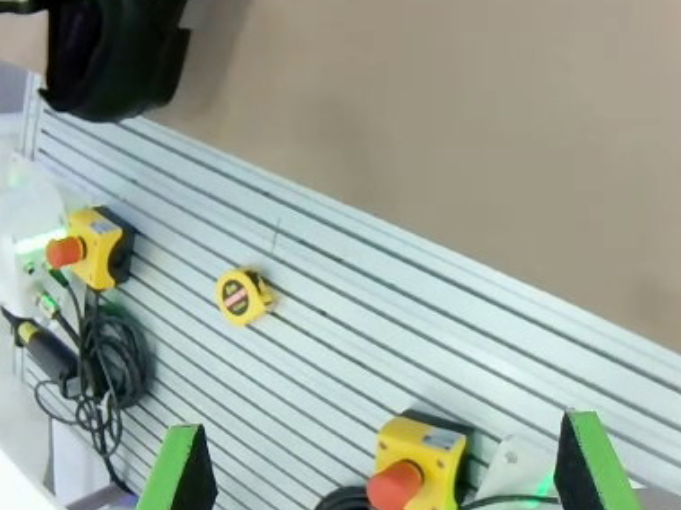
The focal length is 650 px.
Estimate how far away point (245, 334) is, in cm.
71.5
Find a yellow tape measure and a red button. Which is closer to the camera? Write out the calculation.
Yellow tape measure: at (243, 295), depth ≈ 67.8 cm
Red button: at (396, 485), depth ≈ 51.9 cm
Comparison: 51.9 < 67.8
Answer: red button
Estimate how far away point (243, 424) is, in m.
0.74
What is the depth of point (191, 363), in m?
0.78
